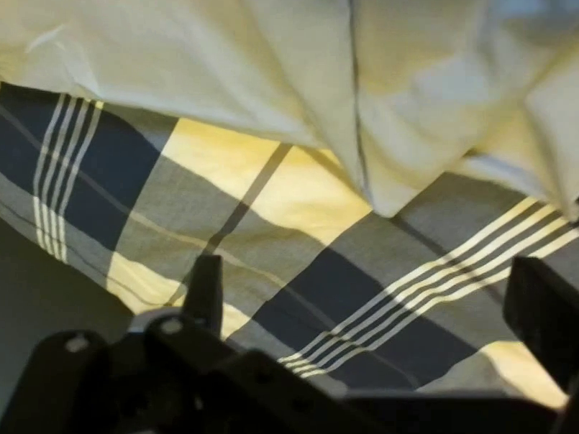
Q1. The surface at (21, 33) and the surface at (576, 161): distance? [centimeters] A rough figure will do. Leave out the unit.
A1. 38

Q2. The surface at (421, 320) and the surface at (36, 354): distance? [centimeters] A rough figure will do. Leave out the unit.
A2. 40

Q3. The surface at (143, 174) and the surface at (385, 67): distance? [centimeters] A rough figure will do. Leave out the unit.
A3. 23

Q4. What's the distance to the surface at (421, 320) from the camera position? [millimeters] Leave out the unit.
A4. 462

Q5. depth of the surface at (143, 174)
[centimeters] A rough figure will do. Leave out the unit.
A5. 45

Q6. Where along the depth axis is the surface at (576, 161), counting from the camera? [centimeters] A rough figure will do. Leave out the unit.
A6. 30

